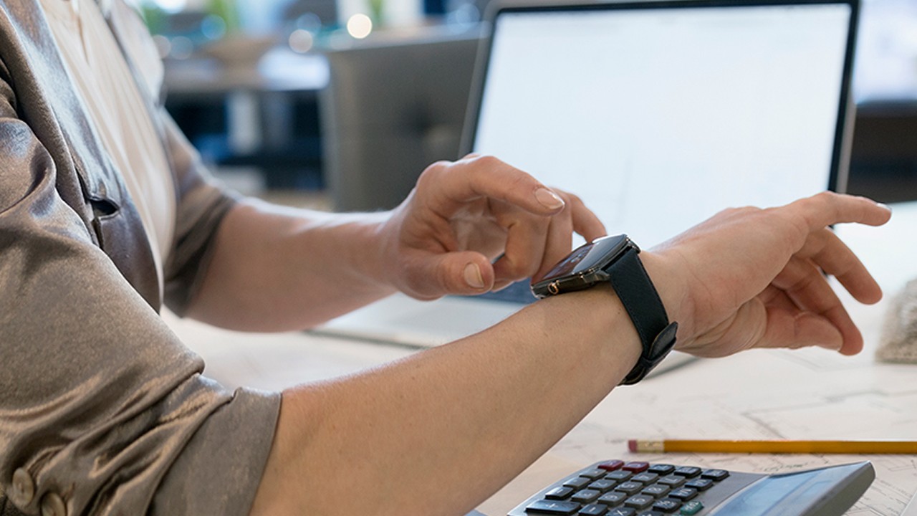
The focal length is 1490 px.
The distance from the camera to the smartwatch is 0.64 metres.
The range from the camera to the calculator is 0.63 metres.
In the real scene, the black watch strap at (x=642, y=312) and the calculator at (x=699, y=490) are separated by 0.08 metres, point to point.
